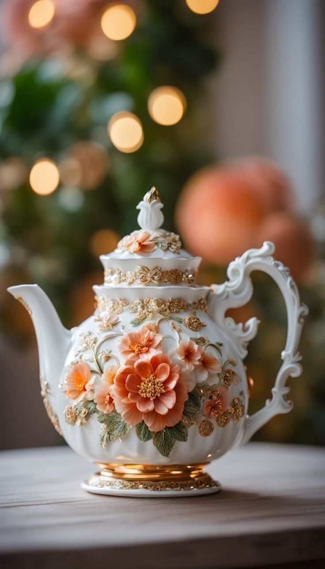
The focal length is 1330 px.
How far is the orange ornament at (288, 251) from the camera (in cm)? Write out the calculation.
Endpoints: (265, 219), (310, 262)
True size ~ 6.2 cm
Size in the image = sqrt((310 - 265)**2 + (262 - 219)**2) = 62 px
Depth = focal length * true size / size in the image = 1330 * 6.2 / 62 = 133.0 cm
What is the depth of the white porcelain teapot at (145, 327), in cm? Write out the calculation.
Endpoints: (153, 187), (153, 496)
True size ~ 21.6 cm
Size in the image = 496 - 187 = 309 px
Depth = focal length * true size / size in the image = 1330 * 21.6 / 309 = 93.0 cm
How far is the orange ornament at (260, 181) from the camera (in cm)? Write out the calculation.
Endpoints: (244, 158), (291, 211)
True size ~ 7.3 cm
Size in the image = sqrt((291 - 244)**2 + (211 - 158)**2) = 71 px
Depth = focal length * true size / size in the image = 1330 * 7.3 / 71 = 136.7 cm
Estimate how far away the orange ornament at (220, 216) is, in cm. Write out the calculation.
Endpoints: (220, 167), (220, 266)
True size ~ 9.7 cm
Size in the image = 266 - 167 = 99 px
Depth = focal length * true size / size in the image = 1330 * 9.7 / 99 = 130.3 cm
